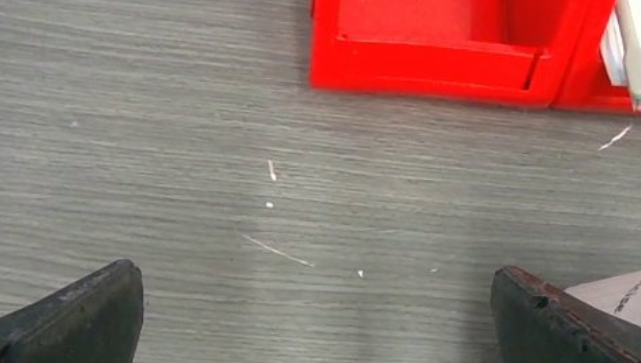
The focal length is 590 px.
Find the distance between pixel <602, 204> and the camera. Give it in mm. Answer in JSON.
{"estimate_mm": 307}

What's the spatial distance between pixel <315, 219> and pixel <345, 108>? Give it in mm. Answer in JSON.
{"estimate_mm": 61}

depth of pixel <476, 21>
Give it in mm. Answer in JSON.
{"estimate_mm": 328}

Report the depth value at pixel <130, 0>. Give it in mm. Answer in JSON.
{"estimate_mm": 315}

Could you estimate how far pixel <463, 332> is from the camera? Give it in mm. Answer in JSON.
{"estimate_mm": 282}

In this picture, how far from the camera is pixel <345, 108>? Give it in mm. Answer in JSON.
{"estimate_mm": 309}

